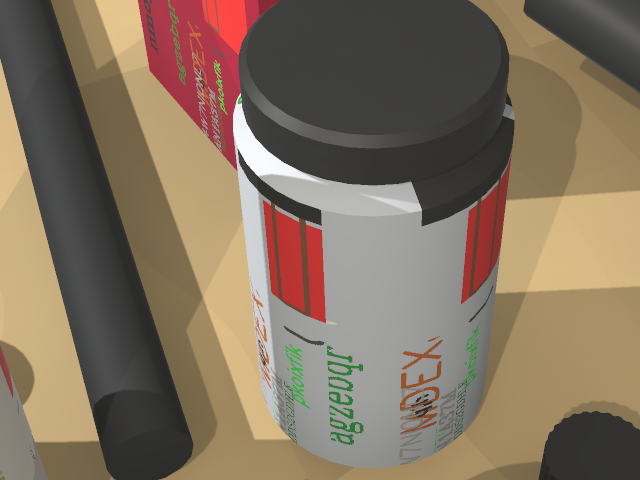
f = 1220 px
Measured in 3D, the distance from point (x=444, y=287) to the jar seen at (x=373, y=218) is 3.4 cm.
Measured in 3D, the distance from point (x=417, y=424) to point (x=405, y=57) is 10.8 cm.
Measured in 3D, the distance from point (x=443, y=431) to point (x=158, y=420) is 8.0 cm.
